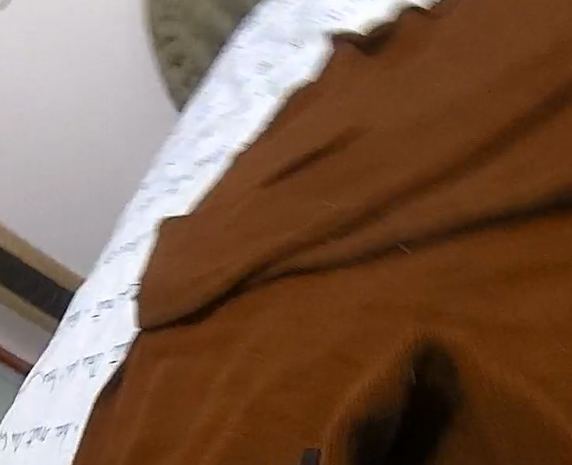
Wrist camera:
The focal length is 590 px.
**Which of these is closer to the viewer: the spot at pixel (233, 250) or the spot at pixel (343, 296)? Reply in plain English.**
Should be the spot at pixel (343, 296).

**What distance is the spot at pixel (486, 414) from the camera at? Reply in plain English.**
About 11.3 cm from the camera.

**distance from the spot at pixel (214, 100) to the spot at pixel (57, 388)? Reply in plain English.**
The distance is about 38.3 cm.

**How far is the spot at pixel (57, 388) from me, looking through this camera? Reply in plain English.**
That's 55.1 cm.

**What's the camera depth reading for the spot at pixel (10, 150)? Reply in plain English.**
I'd say 122.0 cm.

